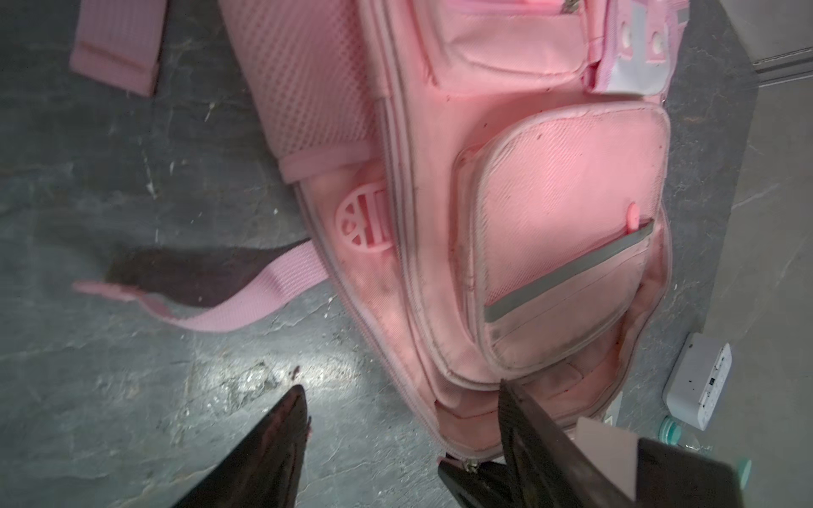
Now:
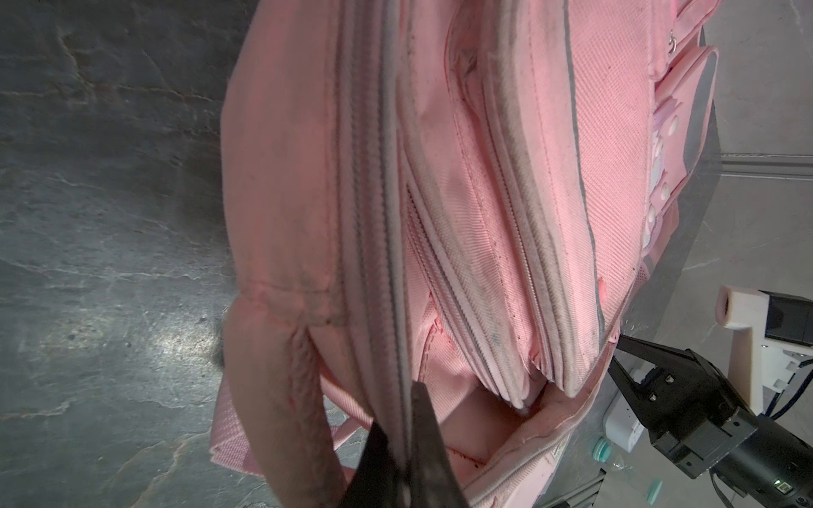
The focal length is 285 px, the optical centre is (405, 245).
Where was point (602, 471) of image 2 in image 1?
[678, 455]
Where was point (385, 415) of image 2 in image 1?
moved
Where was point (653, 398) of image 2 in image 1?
moved
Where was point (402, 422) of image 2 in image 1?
moved
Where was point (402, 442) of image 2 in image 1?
moved
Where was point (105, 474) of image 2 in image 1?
out of view
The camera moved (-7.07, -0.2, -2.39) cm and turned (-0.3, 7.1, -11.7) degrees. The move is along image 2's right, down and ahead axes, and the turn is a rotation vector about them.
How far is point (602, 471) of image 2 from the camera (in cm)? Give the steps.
Same point in image 1: (678, 455)
Lens distortion: small, but non-square pixels can throw off triangulation
Estimated depth ≈ 64.3 cm
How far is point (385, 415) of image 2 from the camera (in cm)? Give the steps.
Same point in image 1: it moved, so can't triangulate
Estimated depth ≈ 7.0 cm
